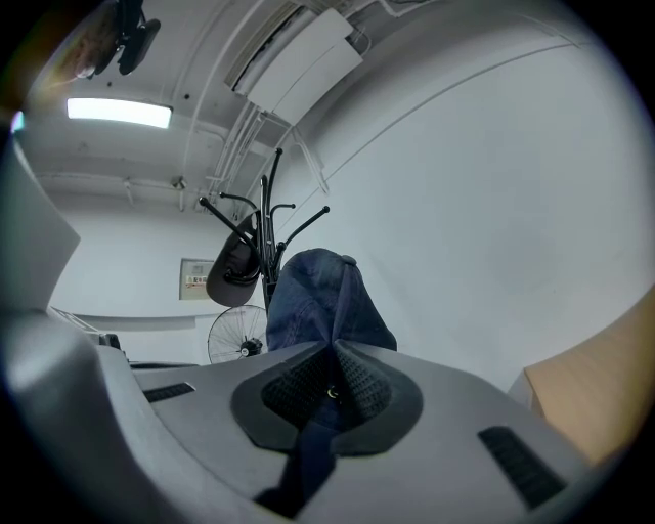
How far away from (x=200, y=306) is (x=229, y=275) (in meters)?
1.913

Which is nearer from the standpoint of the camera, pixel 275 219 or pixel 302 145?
pixel 302 145

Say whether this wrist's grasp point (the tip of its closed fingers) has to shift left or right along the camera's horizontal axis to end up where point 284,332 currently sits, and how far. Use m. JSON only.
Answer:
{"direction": "left", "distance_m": 0.030}

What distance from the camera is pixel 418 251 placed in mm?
662

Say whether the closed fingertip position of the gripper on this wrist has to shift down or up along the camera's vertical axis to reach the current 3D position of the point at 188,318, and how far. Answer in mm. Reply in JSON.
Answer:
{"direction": "down", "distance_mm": 678}

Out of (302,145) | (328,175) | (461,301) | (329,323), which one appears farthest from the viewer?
(302,145)

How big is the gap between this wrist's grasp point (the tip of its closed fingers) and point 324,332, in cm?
0.5

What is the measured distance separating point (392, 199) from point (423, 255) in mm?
345

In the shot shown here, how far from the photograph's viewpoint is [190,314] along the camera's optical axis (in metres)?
1.522

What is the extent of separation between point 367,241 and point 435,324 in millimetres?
541

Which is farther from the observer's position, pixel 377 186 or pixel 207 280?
pixel 377 186

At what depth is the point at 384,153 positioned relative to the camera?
0.813 m

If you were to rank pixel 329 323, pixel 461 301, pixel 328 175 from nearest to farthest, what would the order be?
1. pixel 329 323
2. pixel 461 301
3. pixel 328 175

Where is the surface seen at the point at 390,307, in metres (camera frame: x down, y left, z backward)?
(0.226, -0.303, -0.724)

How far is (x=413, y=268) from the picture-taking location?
66.8 centimetres

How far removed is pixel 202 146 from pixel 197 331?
227.6 cm

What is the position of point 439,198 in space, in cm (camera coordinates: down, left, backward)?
(-30.0, -51.5, -60.5)

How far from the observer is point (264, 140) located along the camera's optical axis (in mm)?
1538

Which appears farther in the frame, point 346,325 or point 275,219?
point 275,219

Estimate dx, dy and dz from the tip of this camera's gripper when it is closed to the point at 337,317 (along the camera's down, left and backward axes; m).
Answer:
(-0.011, -0.013, -0.007)

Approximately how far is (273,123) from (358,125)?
1.116m

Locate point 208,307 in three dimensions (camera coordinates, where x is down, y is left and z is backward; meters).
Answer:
(0.599, 1.595, -1.697)

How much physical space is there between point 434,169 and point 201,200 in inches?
37.29

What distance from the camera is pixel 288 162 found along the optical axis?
159.6 cm

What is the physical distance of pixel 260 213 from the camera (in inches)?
18.97

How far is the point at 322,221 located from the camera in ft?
3.659

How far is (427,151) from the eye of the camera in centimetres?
63.9
